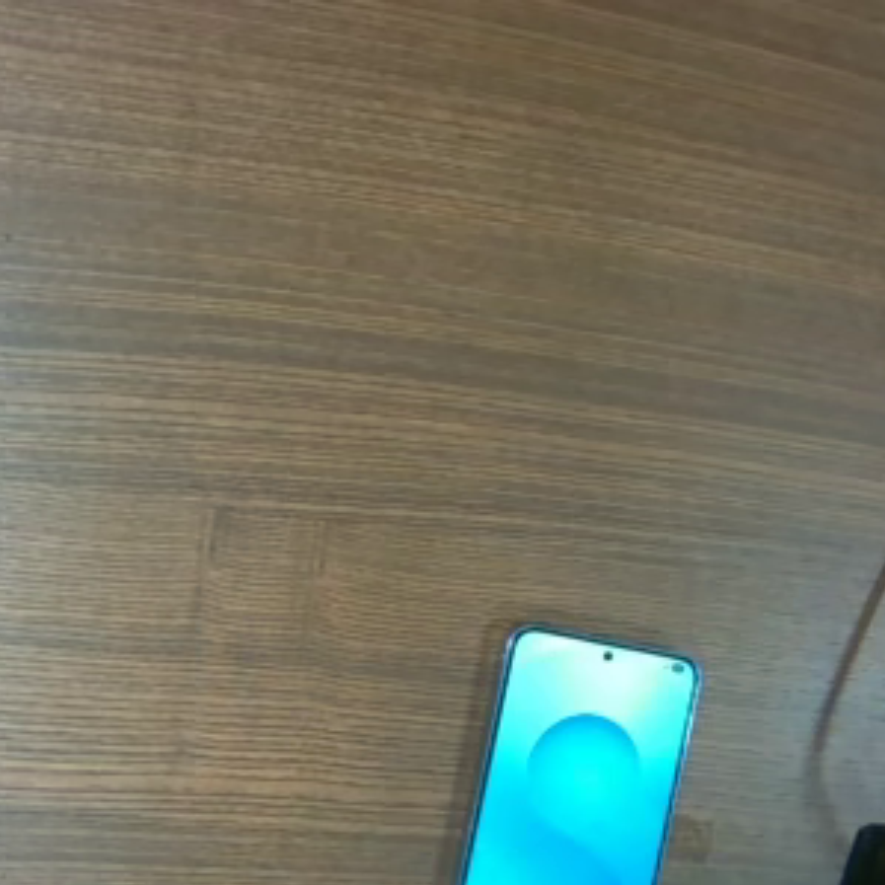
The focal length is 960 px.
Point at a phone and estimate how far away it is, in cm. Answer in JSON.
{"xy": [599, 697], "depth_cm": 32.7}
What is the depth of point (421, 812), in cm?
32.6
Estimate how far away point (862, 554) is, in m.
0.355
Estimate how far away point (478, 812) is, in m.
0.324
